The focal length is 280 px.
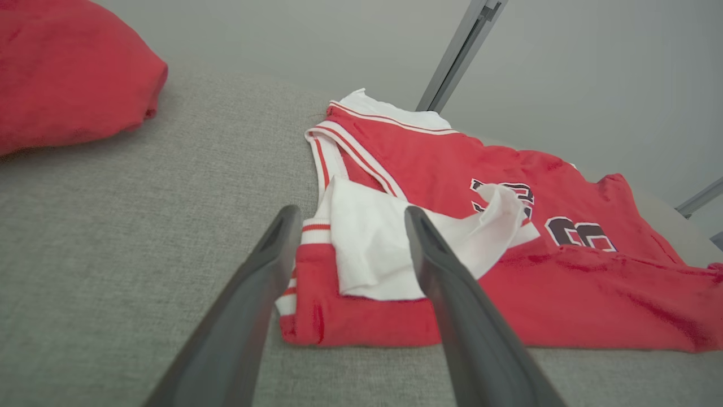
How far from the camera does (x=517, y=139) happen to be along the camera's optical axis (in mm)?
738

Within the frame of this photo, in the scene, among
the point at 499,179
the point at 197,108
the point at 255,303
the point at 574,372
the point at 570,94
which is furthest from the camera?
the point at 570,94

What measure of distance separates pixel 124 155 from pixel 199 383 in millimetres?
170

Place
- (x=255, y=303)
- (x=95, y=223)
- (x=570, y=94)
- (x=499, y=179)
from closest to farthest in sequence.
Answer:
(x=255, y=303) < (x=95, y=223) < (x=499, y=179) < (x=570, y=94)

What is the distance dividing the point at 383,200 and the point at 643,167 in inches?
42.76

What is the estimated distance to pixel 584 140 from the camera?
0.750 m

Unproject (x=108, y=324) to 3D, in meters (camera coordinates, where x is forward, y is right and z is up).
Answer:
(0.106, -0.102, -0.052)

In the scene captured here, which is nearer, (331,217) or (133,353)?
(133,353)

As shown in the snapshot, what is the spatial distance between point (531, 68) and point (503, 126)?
149mm

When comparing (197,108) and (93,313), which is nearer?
(93,313)

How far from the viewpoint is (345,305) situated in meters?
0.132

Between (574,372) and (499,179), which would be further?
(499,179)

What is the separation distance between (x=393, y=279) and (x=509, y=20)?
2.052 feet

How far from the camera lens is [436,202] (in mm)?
213

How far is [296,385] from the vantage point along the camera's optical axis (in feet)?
0.369

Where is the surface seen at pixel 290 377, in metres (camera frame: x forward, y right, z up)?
(0.114, -0.030, -0.076)

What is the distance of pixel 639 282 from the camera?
0.224 meters

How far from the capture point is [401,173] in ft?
0.755

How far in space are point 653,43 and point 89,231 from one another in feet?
3.151

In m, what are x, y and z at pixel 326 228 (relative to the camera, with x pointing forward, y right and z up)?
(0.153, -0.019, -0.018)

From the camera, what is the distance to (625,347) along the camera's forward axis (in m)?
0.178

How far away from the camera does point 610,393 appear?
0.506 feet

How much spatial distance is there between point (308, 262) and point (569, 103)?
80.4 cm
